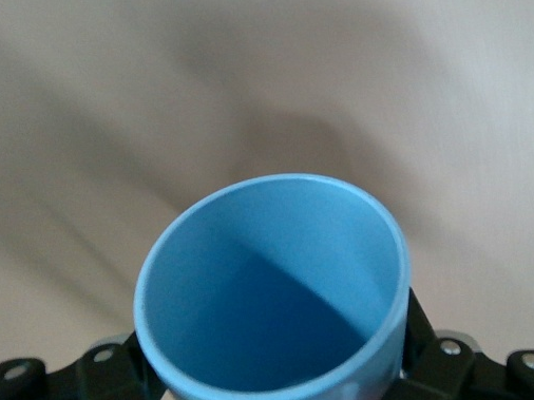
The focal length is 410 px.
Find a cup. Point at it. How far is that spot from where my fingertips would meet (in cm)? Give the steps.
Where the fingertips would meet: at (292, 300), depth ≈ 16.4 cm
Cup: at (270, 300), depth ≈ 15.6 cm
Forward = object depth - fingertip depth = 15.6 - 16.4 = -0.8 cm
Right of the fingertips ≈ -0.8 cm
Down from the fingertips ≈ -0.3 cm
Total distance = √(forward² + right² + down²) = √((-0.8)² + (-0.8)² + (-0.3)²) = 1.2 cm
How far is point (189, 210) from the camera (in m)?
0.127
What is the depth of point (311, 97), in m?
0.185
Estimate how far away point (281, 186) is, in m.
0.136
